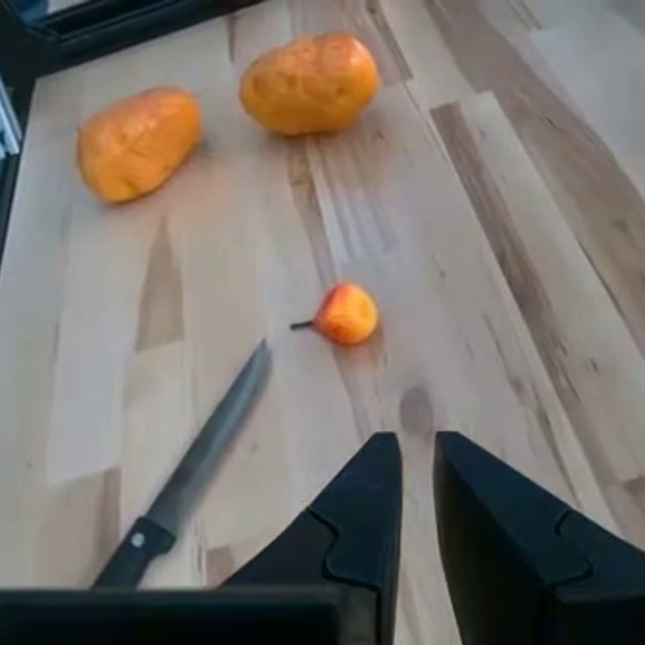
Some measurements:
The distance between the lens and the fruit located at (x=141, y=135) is 41.2 cm.
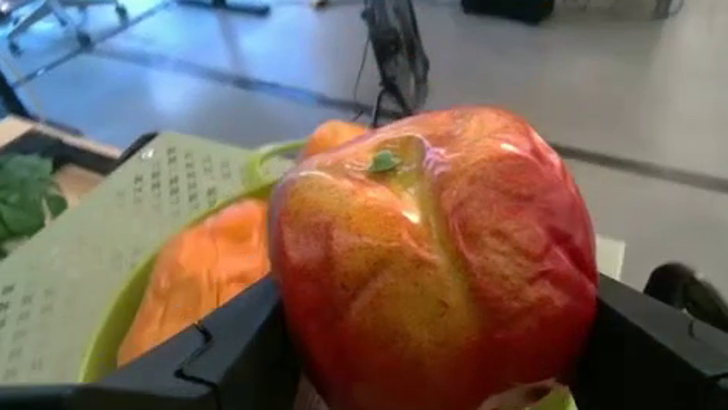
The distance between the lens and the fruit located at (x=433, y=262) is 7.5 cm.
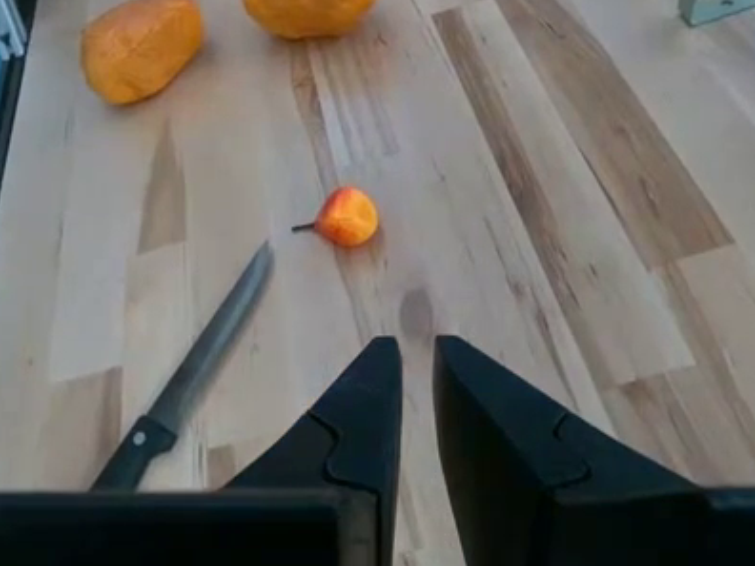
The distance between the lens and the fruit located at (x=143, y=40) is 41.1 cm.
